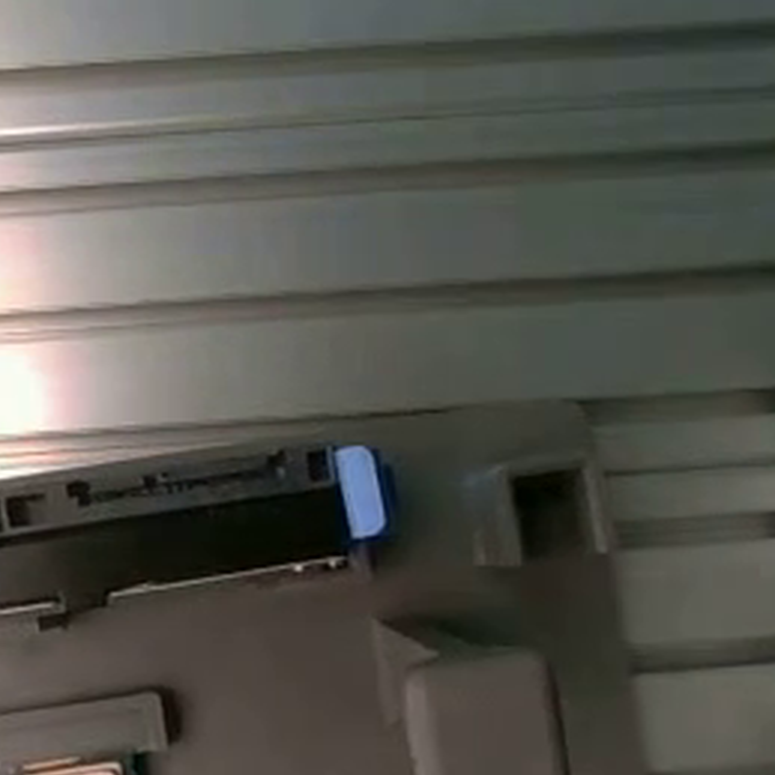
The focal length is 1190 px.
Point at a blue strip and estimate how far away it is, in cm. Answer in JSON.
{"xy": [357, 468], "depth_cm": 21.0}
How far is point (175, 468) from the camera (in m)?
0.223
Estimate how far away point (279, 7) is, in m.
0.383
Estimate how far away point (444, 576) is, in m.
0.369
